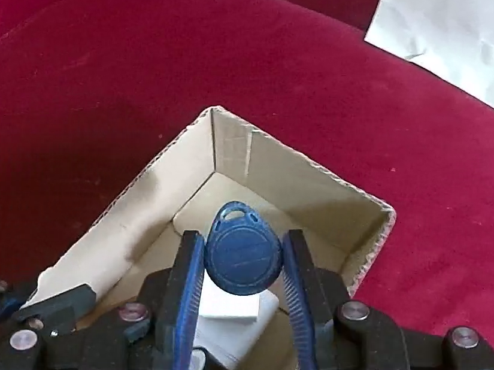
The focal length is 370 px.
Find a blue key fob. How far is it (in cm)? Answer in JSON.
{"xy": [242, 255], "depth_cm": 10.5}
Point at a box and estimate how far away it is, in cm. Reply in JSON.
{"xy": [311, 187], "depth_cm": 20.5}
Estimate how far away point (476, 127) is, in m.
0.293
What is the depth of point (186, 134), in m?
0.203
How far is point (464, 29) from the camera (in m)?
0.312
